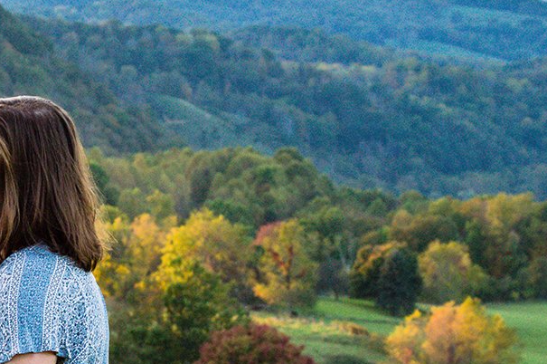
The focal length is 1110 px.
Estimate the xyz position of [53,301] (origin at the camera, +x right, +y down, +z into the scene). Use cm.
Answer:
(-57, 31, 281)

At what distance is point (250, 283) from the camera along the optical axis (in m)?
65.3

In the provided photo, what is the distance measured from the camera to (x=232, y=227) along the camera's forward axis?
66.4 metres

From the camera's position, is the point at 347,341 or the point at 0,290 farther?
the point at 347,341

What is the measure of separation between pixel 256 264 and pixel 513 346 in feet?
55.0

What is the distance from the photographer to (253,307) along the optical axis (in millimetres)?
65534

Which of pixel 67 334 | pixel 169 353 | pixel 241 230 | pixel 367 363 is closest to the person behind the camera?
pixel 67 334

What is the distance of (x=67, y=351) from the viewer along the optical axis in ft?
9.25

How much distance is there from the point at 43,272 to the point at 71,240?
0.12 metres

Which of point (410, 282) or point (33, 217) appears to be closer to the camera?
point (33, 217)

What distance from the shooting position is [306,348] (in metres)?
52.4

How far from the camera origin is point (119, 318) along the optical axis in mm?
39091

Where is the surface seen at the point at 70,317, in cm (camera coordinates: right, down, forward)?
(-52, 35, 283)

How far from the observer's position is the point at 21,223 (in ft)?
9.44

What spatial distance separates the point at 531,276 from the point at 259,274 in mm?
21344

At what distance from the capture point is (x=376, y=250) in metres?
70.8

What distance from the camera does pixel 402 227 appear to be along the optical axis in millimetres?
79390

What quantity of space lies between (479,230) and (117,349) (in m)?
50.3

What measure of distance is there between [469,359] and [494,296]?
2566cm

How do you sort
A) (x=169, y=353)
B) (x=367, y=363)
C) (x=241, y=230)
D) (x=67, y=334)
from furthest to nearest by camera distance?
1. (x=241, y=230)
2. (x=367, y=363)
3. (x=169, y=353)
4. (x=67, y=334)

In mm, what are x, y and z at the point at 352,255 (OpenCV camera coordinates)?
(5334, 5088, 77558)

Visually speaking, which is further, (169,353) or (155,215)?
(155,215)

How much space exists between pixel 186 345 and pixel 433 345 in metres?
19.0
